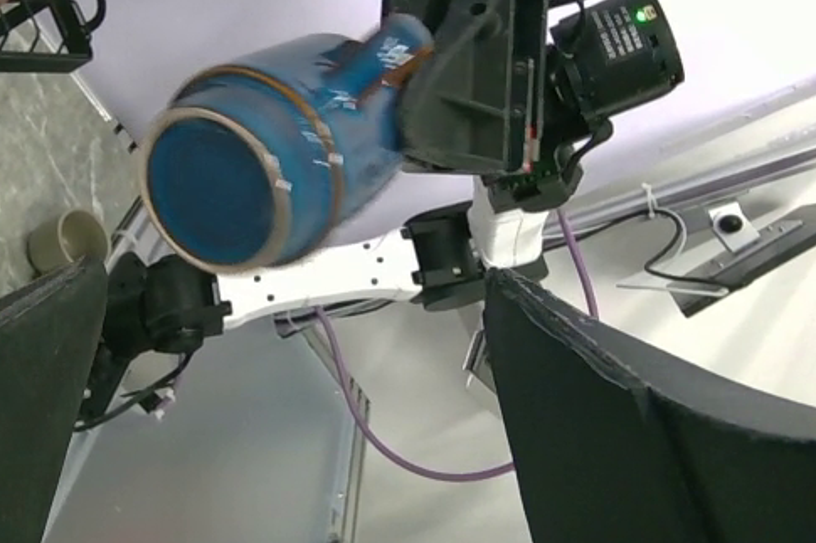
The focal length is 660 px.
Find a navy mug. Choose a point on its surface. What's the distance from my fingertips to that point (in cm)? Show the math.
Where the fingertips would meet: pixel (292, 277), depth: about 14.9 cm
Navy mug: pixel (278, 140), depth: about 17.0 cm
Forward = object depth - fingertip depth = 17.0 - 14.9 = 2.1 cm
Right of the fingertips: about -0.5 cm
Down from the fingertips: about -3.3 cm
Total distance = sqrt(forward^2 + right^2 + down^2) = sqrt(2.1^2 + (-0.5)^2 + (-3.3)^2) = 3.9 cm
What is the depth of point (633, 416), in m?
0.078
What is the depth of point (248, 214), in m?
0.178
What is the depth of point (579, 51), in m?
0.335
